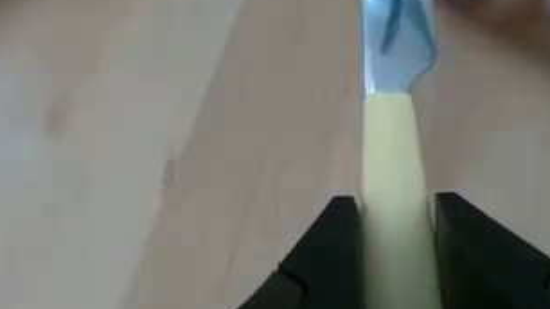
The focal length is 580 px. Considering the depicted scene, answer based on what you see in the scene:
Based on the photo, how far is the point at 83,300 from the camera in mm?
179

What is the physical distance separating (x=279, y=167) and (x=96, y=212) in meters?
0.060

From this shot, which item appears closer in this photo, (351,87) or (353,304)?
(353,304)

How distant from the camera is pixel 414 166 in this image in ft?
0.330

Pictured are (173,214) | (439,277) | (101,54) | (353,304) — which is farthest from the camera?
(101,54)

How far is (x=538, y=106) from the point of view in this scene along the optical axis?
163mm

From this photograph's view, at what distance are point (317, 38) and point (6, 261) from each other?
0.120 metres

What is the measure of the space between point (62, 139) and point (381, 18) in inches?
5.32

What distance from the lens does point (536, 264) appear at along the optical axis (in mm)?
74

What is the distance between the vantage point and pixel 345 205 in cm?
10.1

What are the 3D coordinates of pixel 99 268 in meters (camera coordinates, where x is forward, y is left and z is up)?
(0.182, 0.051, -0.033)

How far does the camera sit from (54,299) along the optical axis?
182 mm

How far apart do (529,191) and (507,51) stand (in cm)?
4.7

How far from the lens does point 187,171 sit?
0.188m

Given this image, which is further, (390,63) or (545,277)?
(390,63)

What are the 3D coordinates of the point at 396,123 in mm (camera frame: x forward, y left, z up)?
(104, -22, 6)

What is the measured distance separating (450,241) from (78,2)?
192 mm

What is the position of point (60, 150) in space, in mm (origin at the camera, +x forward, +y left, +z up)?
(205, 71, 2)

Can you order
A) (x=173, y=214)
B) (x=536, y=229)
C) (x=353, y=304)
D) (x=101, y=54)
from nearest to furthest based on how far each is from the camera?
(x=353, y=304) < (x=536, y=229) < (x=173, y=214) < (x=101, y=54)

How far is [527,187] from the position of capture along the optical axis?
155mm

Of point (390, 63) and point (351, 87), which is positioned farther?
point (351, 87)

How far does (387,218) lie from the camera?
9.8 centimetres
